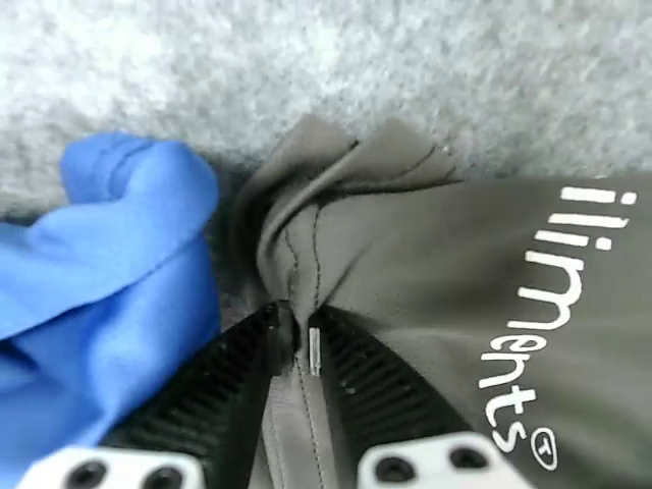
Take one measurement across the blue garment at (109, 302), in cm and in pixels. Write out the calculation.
Physical size ~ 5.6 cm
Endpoints: (109, 134), (109, 427)
Size in pixels = 427 - 134 = 293 px
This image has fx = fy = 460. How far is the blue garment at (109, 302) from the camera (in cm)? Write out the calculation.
Depth = focal length * physical size / size in pixels = 460 * 5.6 / 293 = 8.8 cm
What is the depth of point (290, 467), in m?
0.14
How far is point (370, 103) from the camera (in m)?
0.10
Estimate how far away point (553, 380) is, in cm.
12.6
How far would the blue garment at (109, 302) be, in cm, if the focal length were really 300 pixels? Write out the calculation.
Depth = focal length * physical size / size in pixels = 300 * 5.6 / 293 = 5.7 cm
